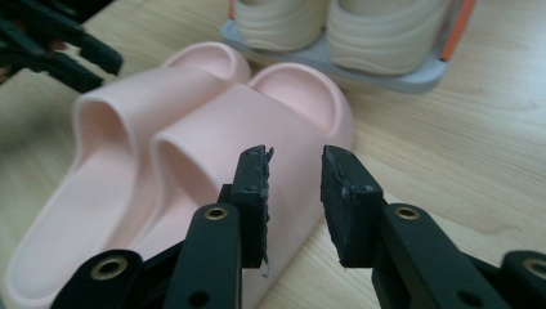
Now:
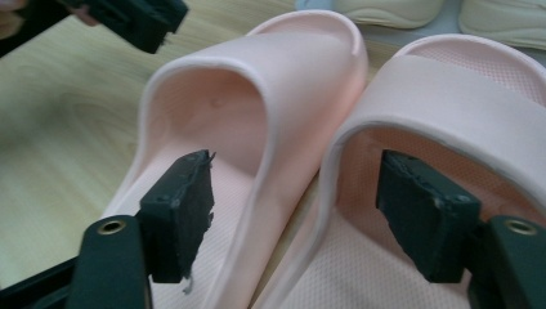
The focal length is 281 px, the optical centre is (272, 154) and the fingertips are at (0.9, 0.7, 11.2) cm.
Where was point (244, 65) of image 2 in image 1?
[111, 101]
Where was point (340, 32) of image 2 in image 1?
[228, 59]
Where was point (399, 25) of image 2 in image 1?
[278, 49]
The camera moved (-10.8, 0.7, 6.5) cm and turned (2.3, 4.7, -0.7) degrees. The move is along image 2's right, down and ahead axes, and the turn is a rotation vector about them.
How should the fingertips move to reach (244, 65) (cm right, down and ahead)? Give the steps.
Same point in image 1: (111, 101)
Lens distortion: small
Without the rotation = (111, 101) rotated by (-2.3, -4.7, 0.7) degrees = (81, 108)
Disparity in x = 81 - 244 = -163 px
Pixels from centre = 81 - 272 = -191 px
Depth = (focal length * move right - pixels from centre * move ahead) / disparity = (281 * (-10.8) - (-191) * 6.5) / (-163) = (-3034.8 - (-1241.5)) / (-163) = -1793.3 / (-163) = 11.0 cm
Right of the camera = (x - centre x) * depth / focal length = (244 - 272) * 11.0 / 281 = -1.1 cm
Down from the camera = (y - centre y) * depth / focal length = (65 - 154) * 11.0 / 281 = -3.5 cm
Offset = (right, down, depth) - fingertips = (-1.1, -3.5, 11.0) - (0.9, 0.7, 11.2) = (-2.0, -4.2, -0.2) cm
Between the fingers? no
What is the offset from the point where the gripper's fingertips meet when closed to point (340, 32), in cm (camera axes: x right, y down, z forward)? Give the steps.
Same point in image 1: (228, 59)
Lens distortion: small
Without the rotation = (228, 59) rotated by (-2.3, -4.7, 0.7) degrees = (206, 69)
Disparity in x = 206 - 340 = -134 px
Pixels from centre = 206 - 272 = -66 px
Depth = (focal length * move right - pixels from centre * move ahead) / disparity = (281 * (-10.8) - (-66) * 6.5) / (-134) = (-3034.8 - (-429)) / (-134) = -2605.8 / (-134) = 19.4 cm
Right of the camera = (x - centre x) * depth / focal length = (340 - 272) * 19.4 / 281 = 4.7 cm
Down from the camera = (y - centre y) * depth / focal length = (32 - 154) * 19.4 / 281 = -8.4 cm
Offset = (right, down, depth) - fingertips = (4.7, -8.4, 19.4) - (0.9, 0.7, 11.2) = (3.8, -9.1, 8.2) cm
Between the fingers? no
